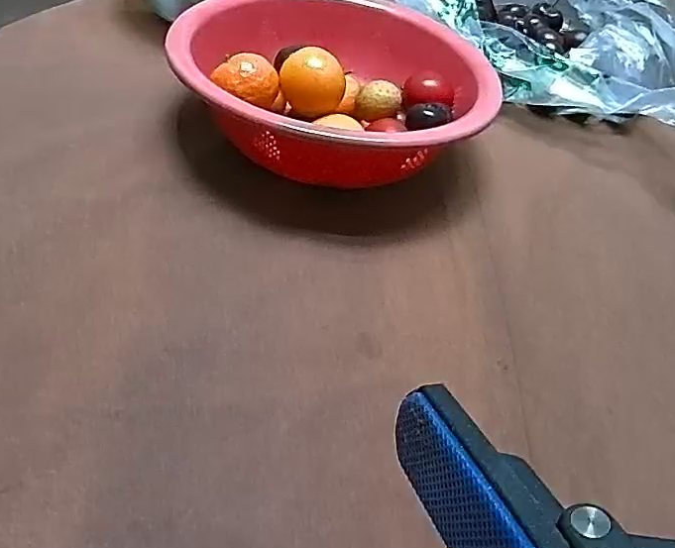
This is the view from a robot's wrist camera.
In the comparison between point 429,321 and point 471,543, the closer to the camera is point 471,543.
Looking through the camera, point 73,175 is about 30.9 centimeters away.
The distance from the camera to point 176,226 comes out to 29.7 centimeters.
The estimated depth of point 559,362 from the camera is 28.2 centimeters.
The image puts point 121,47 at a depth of 42.2 centimeters.
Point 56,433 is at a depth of 20.7 centimeters.
